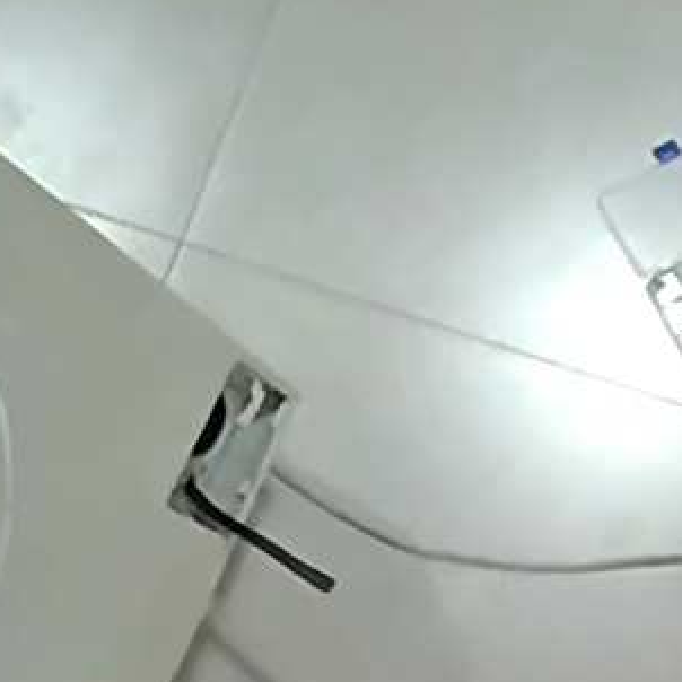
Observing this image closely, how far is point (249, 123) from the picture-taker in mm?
1410

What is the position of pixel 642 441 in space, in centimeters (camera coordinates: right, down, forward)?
(29.4, 9.8, 128.7)

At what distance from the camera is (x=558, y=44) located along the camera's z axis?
142.8cm

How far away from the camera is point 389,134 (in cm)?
144.4

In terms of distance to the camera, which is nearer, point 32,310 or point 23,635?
point 32,310

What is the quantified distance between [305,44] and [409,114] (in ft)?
0.432

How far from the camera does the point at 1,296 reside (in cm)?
80.3

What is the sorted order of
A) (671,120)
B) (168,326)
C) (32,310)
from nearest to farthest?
(32,310)
(168,326)
(671,120)

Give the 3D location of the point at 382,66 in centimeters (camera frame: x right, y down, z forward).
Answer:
(4.5, -29.1, 143.4)

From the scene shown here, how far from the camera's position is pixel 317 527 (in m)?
1.241

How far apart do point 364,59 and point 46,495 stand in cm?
70.3

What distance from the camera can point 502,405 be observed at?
131.6 centimetres

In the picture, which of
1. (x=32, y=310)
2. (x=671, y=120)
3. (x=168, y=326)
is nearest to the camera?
(x=32, y=310)

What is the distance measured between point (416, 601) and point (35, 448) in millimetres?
473

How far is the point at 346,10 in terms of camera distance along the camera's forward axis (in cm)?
142.4

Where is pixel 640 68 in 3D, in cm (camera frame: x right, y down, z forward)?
(31.7, -28.8, 141.6)

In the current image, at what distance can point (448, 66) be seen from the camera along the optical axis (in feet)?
4.731

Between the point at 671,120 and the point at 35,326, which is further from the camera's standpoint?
the point at 671,120

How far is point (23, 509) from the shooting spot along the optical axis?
2.913 ft

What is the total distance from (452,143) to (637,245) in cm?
24.6

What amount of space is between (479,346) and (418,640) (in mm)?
291

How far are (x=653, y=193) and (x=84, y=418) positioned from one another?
0.672m
